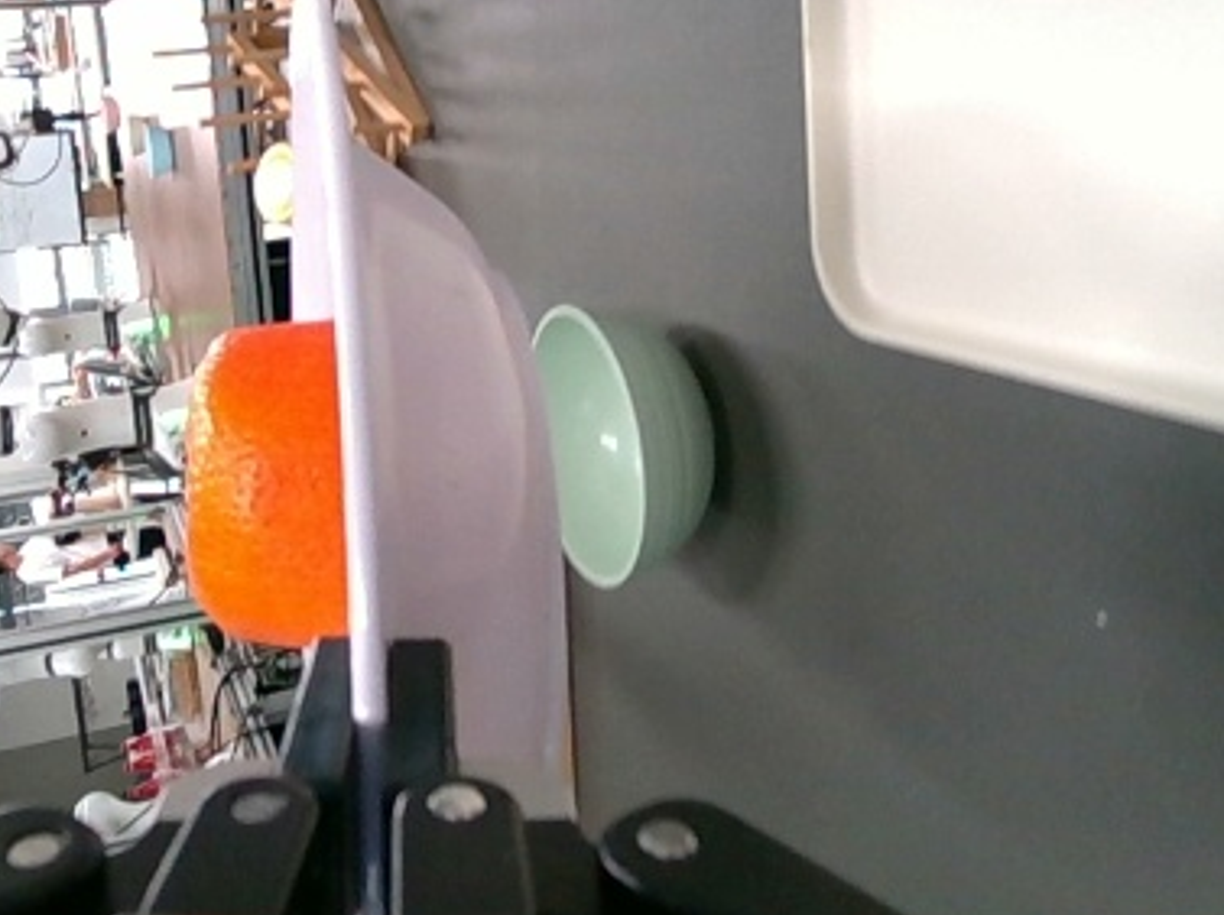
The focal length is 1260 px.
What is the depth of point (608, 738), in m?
0.75
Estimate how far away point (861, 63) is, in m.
0.45
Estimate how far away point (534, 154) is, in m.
0.76
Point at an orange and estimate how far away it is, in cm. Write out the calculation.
Pixel: (261, 413)
Opposite edges: (257, 327), (270, 645)
Span in the image = √((270 − 257)² + (645 − 327)²) = 318 px
True span ≈ 5.2 cm
Distance from the camera = focal length × true span ÷ span in the image = 1260 × 5.2 ÷ 318 = 20.6 cm
